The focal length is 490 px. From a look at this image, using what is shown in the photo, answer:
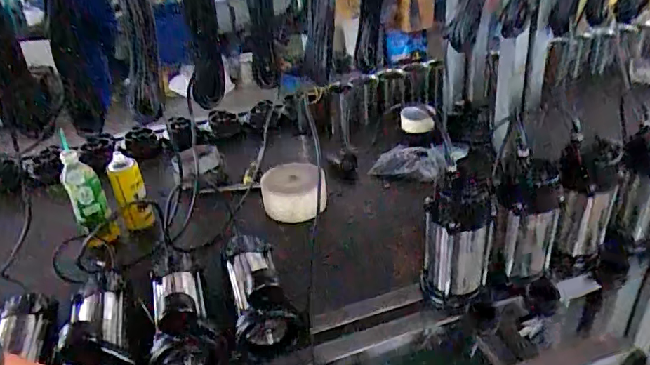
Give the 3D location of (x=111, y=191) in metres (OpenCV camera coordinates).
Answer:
(-0.459, 0.019, 1.045)

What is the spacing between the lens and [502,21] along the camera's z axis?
3.687ft

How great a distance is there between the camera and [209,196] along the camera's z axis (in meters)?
1.220

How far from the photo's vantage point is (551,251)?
84.7 centimetres

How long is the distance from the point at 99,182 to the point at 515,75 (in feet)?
3.375

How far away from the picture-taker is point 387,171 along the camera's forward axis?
129.7cm

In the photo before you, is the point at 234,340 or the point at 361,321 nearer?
the point at 234,340

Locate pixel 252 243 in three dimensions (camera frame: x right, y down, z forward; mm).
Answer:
(-135, 113, 901)

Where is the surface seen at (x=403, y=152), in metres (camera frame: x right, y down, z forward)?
(0.201, -0.076, 1.246)

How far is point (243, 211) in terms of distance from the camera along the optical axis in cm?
120.5

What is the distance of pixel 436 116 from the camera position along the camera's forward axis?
1238 mm

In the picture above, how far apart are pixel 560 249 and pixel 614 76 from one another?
50.70 inches

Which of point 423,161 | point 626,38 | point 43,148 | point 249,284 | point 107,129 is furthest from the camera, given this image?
point 626,38

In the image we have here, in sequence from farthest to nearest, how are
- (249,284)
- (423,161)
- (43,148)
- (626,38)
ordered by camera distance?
1. (626,38)
2. (423,161)
3. (43,148)
4. (249,284)

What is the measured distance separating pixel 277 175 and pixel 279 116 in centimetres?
36.8

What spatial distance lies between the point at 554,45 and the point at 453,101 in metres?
0.368

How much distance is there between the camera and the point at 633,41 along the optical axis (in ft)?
5.677

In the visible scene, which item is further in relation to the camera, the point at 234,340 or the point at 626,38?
the point at 626,38

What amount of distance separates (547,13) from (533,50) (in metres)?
0.104

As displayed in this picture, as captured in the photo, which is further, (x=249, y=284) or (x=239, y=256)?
(x=239, y=256)

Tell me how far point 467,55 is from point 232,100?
76.2 centimetres

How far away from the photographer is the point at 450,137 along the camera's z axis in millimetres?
1272

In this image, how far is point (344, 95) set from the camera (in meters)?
1.330
